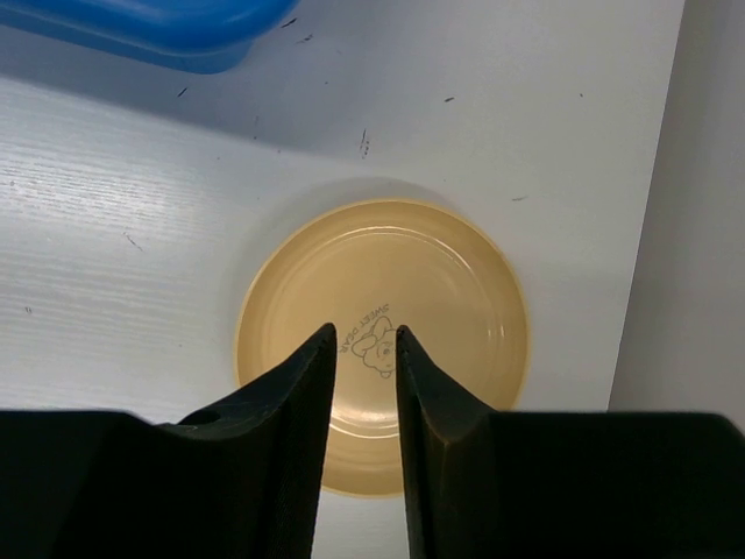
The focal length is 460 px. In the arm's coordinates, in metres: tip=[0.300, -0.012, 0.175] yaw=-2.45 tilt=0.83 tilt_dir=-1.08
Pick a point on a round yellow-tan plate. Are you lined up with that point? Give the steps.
Round yellow-tan plate: pixel (376, 267)
Going straight down, the gripper lands at: (324, 290)
Error right in the image ≈ 0.036 m
Error up in the image ≈ 0.015 m
Image right, in the arm's axes = (cos(yaw), sin(yaw)) = (cos(-2.45), sin(-2.45)) = (-0.770, -0.638)
Image up, in the arm's axes = (-sin(yaw), cos(yaw)) = (0.638, -0.770)
Move = error right × image right + error up × image up = 0.036 × (-0.770, -0.638) + 0.015 × (0.638, -0.770) = (-0.018, -0.035) m
New position = tip + move = (0.300, -0.012) + (-0.018, -0.035) = (0.282, -0.047) m
Distance to move = √((-0.018)² + (-0.035)²) = 0.039 m
Lined up (within 0.02 m)? 0.039 ≥ 0.02, so no
